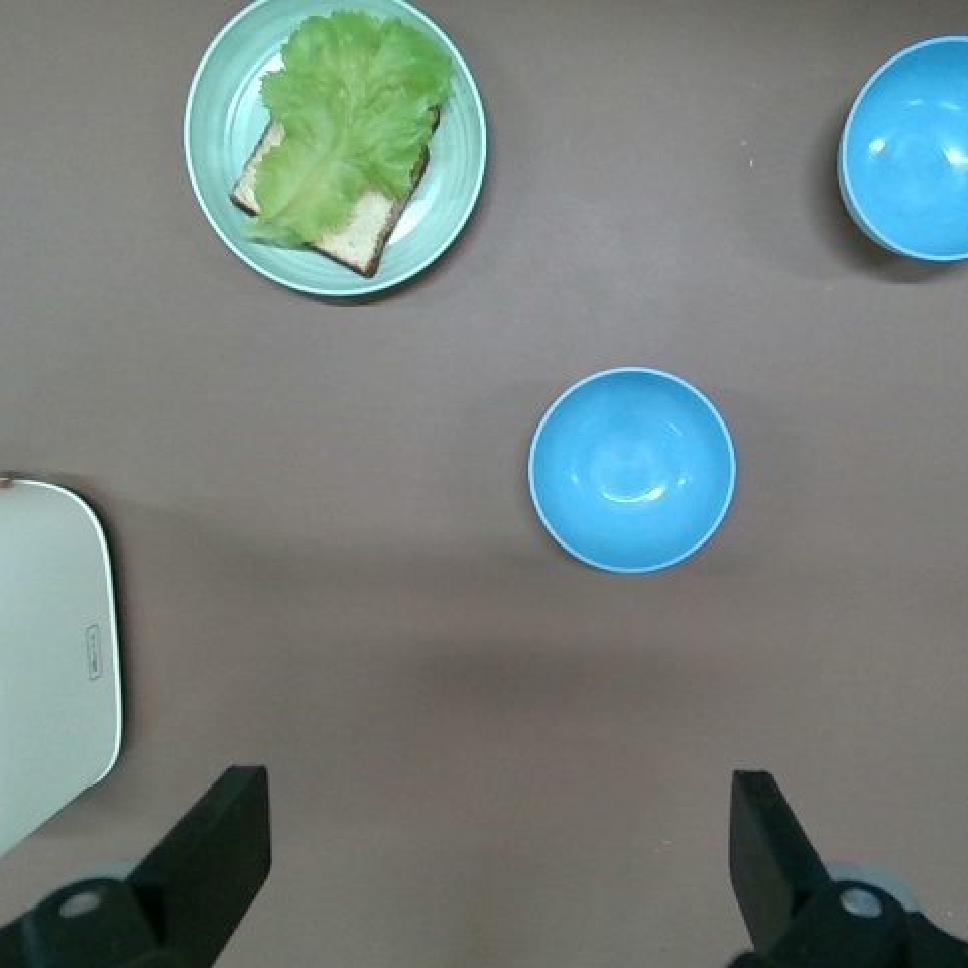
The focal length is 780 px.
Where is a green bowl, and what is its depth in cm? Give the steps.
Position in the image: (226, 115)
Edges: (184, 149), (487, 149)
Span in pixels = 487 - 184 = 303 px
Actual span ~ 19.9 cm
Depth = focal length * actual span / span in pixels = 780 * 19.9 / 303 = 51.2 cm
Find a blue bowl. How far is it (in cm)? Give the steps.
Position in the image: (634, 452)
Edges: (529, 469), (735, 469)
Span in pixels = 735 - 529 = 206 px
Actual span ~ 13.4 cm
Depth = focal length * actual span / span in pixels = 780 * 13.4 / 206 = 50.7 cm
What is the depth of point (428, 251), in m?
0.524
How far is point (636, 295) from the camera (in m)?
0.541
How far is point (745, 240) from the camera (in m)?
0.536
